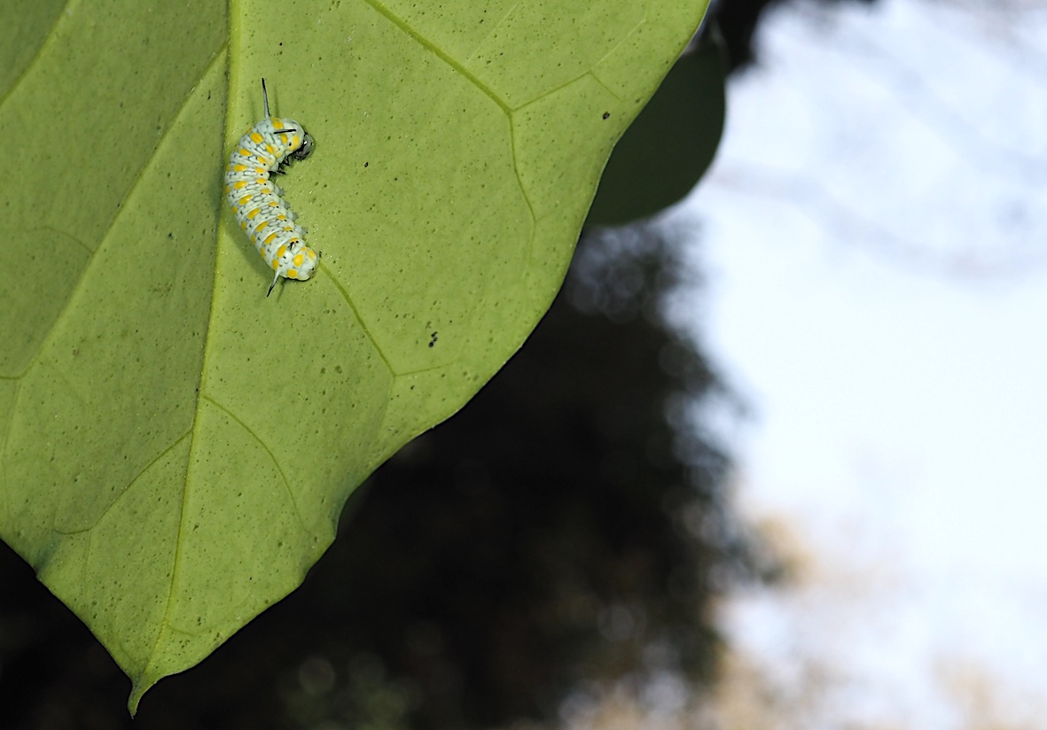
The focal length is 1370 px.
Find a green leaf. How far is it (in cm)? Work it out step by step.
Position in the image: (667, 141)
Edge pixels: (613, 225), (723, 50)
Apparent span = √((723 − 613)² + (225 − 50)²) = 207 px
Real span ≈ 2.6 cm
Distance from the camera = focal length × real span ÷ apparent span = 1370 × 2.6 ÷ 207 = 17.2 cm
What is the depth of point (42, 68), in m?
0.110
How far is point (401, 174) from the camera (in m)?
0.111
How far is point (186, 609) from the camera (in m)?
0.108
